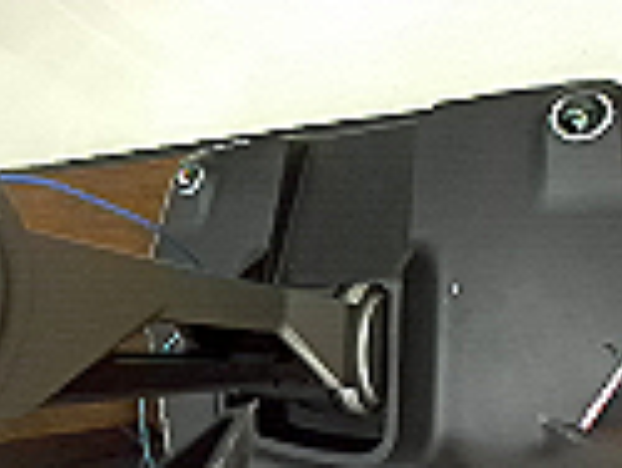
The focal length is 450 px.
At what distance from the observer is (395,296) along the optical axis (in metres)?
0.430

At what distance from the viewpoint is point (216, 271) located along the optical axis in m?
0.619

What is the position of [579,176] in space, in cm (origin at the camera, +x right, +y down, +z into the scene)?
(26.2, -5.6, 42.8)

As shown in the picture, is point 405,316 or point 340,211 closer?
point 405,316

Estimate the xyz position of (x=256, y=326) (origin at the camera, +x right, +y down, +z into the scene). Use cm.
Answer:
(-3.8, 6.4, 31.6)

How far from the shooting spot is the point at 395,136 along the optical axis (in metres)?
0.601

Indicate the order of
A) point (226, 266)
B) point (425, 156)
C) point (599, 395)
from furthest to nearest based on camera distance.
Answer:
point (226, 266) → point (425, 156) → point (599, 395)

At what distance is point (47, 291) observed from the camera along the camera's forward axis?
185 mm

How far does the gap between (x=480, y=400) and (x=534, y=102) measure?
311mm

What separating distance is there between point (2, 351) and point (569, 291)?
421 mm

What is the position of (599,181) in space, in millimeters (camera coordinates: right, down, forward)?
(276, -50, 418)

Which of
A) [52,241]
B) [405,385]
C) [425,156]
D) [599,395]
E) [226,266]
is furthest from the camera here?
[226,266]

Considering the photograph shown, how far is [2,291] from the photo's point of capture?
0.491 feet

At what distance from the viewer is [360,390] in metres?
0.398

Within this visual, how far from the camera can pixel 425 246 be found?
1.552 feet

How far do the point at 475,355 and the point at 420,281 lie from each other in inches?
3.52

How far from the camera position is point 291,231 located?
2.028 ft

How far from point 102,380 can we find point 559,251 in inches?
15.45

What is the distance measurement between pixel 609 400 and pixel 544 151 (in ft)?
0.784

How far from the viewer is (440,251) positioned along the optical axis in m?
0.464

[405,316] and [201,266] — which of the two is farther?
[201,266]

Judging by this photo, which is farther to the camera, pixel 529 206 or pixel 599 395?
pixel 529 206

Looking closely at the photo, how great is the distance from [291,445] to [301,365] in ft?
0.510
